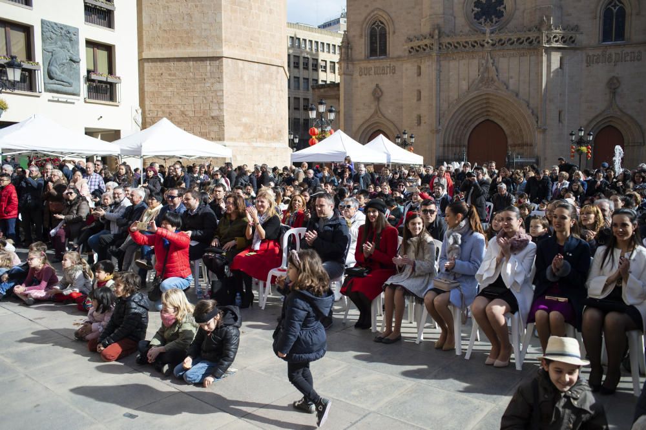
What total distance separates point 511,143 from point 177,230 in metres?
27.5

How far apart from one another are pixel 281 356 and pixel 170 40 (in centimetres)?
1725

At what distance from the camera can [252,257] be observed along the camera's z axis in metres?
6.63

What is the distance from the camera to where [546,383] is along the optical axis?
263 cm

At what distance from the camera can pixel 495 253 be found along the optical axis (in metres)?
4.86

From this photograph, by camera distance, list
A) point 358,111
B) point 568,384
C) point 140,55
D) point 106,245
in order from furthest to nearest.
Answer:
point 358,111
point 140,55
point 106,245
point 568,384

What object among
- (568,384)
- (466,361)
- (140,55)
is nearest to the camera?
(568,384)

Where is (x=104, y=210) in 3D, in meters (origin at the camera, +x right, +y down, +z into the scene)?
(-3.56, -0.08, 8.52)

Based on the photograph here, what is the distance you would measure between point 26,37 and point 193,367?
16.6 metres

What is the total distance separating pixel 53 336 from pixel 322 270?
3.55 metres

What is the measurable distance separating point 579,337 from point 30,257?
21.9 feet

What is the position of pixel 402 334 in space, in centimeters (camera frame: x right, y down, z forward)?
(87, 131, 573)

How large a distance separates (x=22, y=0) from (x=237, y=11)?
22.4ft

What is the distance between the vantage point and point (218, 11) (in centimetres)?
1822

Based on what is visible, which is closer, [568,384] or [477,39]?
[568,384]

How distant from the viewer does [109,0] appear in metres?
19.3

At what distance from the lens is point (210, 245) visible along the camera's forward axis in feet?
23.2

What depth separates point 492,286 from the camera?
4.88 m

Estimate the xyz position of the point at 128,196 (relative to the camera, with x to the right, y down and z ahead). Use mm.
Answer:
(-3210, -303, 8617)

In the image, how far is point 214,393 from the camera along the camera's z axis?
430cm

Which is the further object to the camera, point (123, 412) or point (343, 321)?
point (343, 321)

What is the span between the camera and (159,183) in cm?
1291
